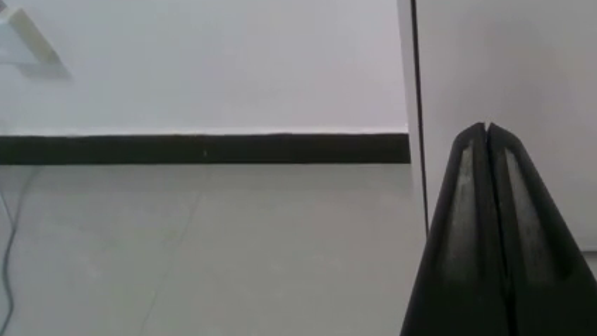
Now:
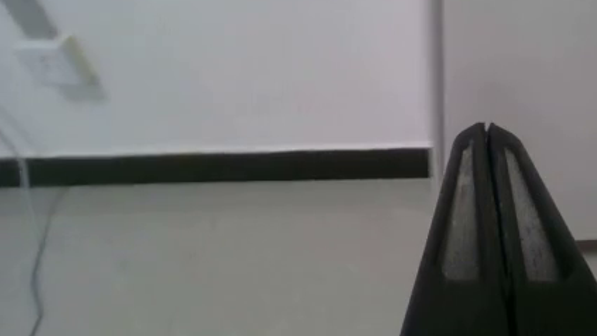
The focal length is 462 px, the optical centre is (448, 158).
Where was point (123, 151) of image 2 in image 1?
[93, 132]
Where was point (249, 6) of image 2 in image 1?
out of view
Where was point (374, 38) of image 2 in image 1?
[356, 18]
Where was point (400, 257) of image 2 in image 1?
[384, 254]
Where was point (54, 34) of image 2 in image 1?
[2, 8]
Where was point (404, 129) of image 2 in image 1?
[392, 115]
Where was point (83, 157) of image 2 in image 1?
[52, 137]
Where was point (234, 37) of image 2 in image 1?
[200, 14]
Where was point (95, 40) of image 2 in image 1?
[45, 14]
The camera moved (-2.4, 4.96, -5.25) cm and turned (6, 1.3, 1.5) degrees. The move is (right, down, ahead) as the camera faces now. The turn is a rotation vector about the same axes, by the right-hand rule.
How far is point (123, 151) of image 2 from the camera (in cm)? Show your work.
Match in image 1: (93, 132)
Lens distortion: small
Corrected for the turn = (93, 132) rotated by (-6, -1.3, -1.5) degrees = (76, 190)
Disparity in x = 76 - 123 = -47 px
Pixels from centre = 76 - 448 = -372 px
Depth = (focal length * move right - pixels from centre * move ahead) / disparity = (462 * (-2.4) - (-372) * (-5.25)) / (-47) = (-1108.8 - 1953) / (-47) = -3061.8 / (-47) = 65.1 cm
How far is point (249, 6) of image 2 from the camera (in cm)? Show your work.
Match in image 1: out of view, so can't triangulate
Depth ≈ 52.9 cm
